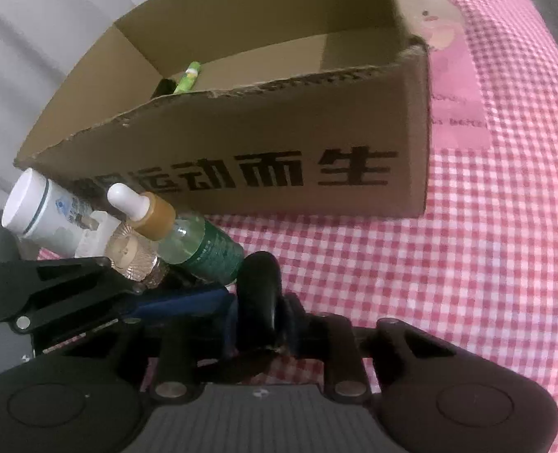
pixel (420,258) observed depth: 13 cm
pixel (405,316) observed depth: 12 cm
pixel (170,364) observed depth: 6 cm
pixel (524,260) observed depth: 11 cm
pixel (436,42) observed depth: 18 cm
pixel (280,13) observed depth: 24 cm
